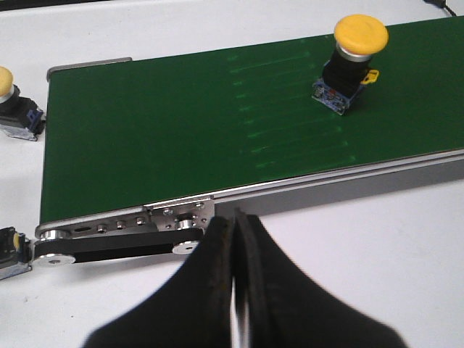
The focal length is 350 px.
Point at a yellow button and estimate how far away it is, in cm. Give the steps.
Position in the image: (361, 34)
Edges: (335, 34), (387, 34)
Size in the image = 387 - 335 = 52 px
Actual size: about 3.7 cm
Depth = focal length * actual size / size in the image = 350 * 3.7 / 52 = 24.9 cm
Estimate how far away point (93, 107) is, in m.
0.313
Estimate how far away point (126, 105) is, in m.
0.314
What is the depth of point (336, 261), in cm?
32.0
